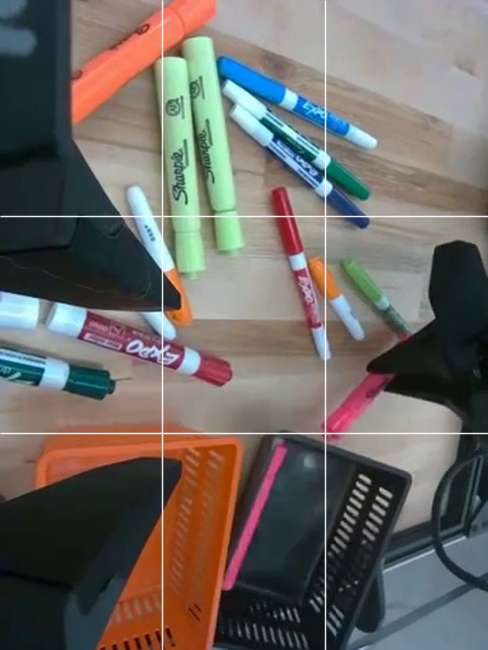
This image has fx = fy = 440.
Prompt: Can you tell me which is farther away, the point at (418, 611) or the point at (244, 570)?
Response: The point at (418, 611)

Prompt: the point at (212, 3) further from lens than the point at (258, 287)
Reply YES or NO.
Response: NO

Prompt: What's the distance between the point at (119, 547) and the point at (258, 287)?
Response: 0.25m

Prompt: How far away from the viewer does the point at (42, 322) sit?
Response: 0.24m

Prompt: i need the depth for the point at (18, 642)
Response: 0.05m

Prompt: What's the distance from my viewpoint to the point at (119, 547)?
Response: 0.07m

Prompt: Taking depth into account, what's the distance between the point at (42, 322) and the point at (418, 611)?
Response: 2.64m

